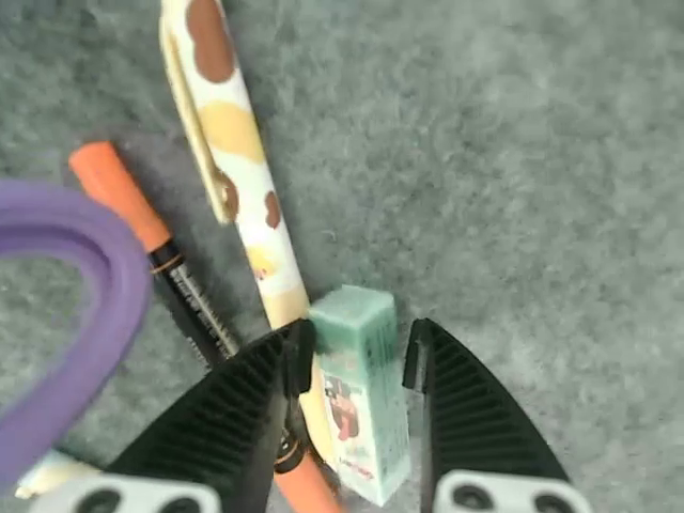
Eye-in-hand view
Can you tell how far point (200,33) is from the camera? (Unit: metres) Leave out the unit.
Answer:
0.093
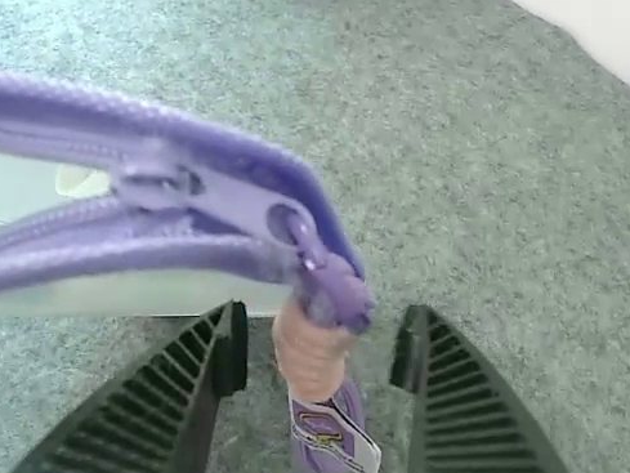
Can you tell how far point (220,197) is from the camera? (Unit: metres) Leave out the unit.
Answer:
0.096
